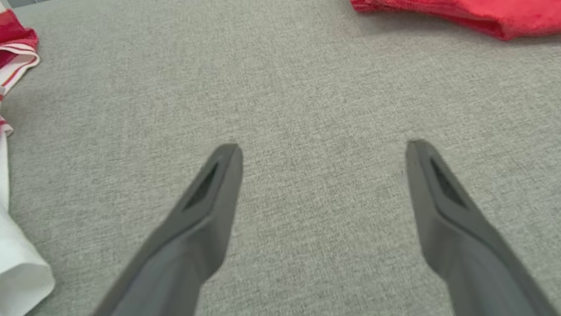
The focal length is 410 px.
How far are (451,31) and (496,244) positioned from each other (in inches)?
8.77

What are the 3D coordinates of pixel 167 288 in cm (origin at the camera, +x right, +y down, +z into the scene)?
(-1.8, 2.1, 7.1)

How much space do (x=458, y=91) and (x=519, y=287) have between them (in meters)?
0.176

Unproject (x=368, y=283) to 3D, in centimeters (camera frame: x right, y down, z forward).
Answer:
(3.4, 4.9, 16.2)

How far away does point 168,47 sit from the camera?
0.937 feet

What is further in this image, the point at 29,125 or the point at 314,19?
the point at 314,19

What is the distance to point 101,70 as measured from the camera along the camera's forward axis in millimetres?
275

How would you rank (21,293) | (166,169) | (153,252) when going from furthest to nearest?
(166,169) > (21,293) > (153,252)

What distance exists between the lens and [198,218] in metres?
0.083

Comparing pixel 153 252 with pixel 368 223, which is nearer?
pixel 153 252

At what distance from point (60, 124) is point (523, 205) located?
245mm

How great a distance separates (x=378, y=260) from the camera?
167mm

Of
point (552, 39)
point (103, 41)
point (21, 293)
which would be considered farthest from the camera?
point (103, 41)

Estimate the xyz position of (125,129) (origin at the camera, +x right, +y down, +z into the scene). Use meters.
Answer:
(-0.085, -0.016, 0.232)

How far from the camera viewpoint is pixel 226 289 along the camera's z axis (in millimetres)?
168

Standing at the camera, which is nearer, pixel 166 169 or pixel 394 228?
pixel 394 228

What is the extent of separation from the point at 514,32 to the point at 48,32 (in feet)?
1.131

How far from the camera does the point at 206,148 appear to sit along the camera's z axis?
21.5cm

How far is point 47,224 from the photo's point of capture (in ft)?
0.646

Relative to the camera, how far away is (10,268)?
155mm

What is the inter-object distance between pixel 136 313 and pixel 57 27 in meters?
0.338

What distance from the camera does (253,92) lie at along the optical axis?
239mm

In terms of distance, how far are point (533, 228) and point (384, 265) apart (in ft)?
0.212
